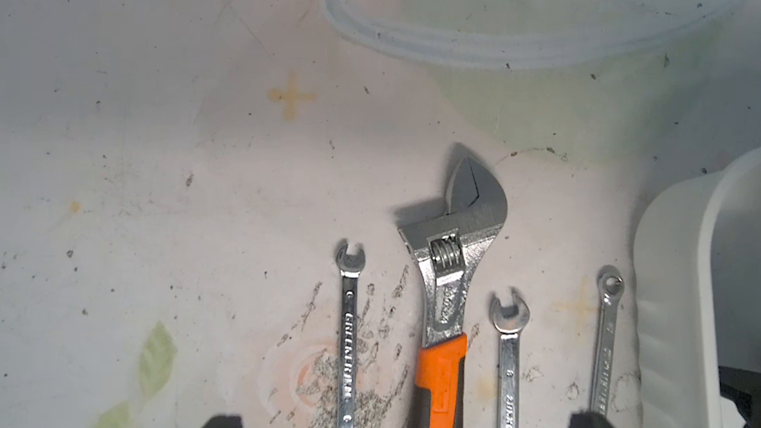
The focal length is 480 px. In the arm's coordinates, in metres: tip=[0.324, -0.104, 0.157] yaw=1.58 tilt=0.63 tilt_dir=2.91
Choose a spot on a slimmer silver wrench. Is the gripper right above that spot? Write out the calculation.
Slimmer silver wrench: at (350, 263)
Where the gripper would land: (354, 300)
Error right in the picture ≈ -0.002 m
Error up in the picture ≈ 0.017 m
Picture right, in the arm's axes = (cos(yaw), sin(yaw)) = (cos(1.58), sin(1.58)) = (-0.009, 1.000)
Picture up, in the arm's axes = (-sin(yaw), cos(yaw)) = (-1.000, -0.009)
Move = error right × picture right + error up × picture up = -0.002 × (-0.009, 1.000) + 0.017 × (-1.000, -0.009) = (-0.017, -0.002) m
Goal = tip + move = (0.324, -0.104) + (-0.017, -0.002) = (0.307, -0.106) m
Length of the move = √((-0.017)² + (-0.002)²) = 0.017 m
Lined up (within 0.02 m)? 0.017 < 0.02, so yes
